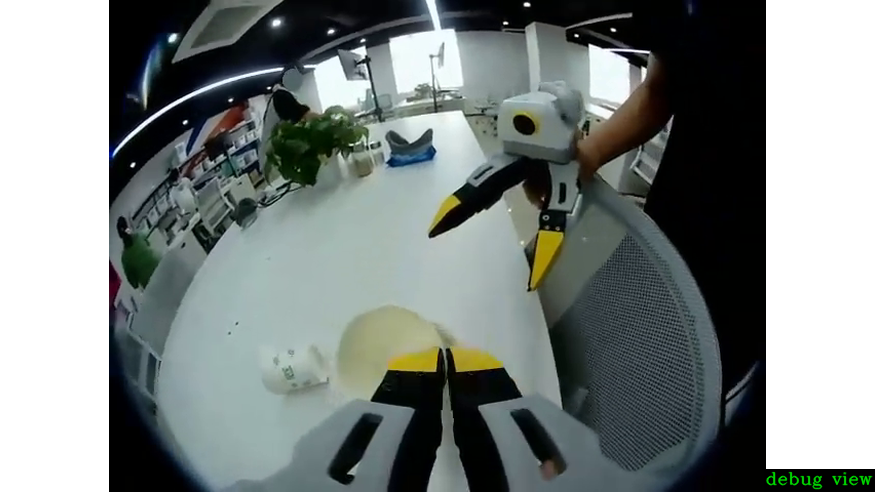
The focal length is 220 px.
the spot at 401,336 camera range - 123 mm
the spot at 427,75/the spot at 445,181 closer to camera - the spot at 445,181
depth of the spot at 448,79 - 4013 mm
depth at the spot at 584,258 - 272 mm
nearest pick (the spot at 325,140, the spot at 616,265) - the spot at 616,265
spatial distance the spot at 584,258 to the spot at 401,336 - 281 mm
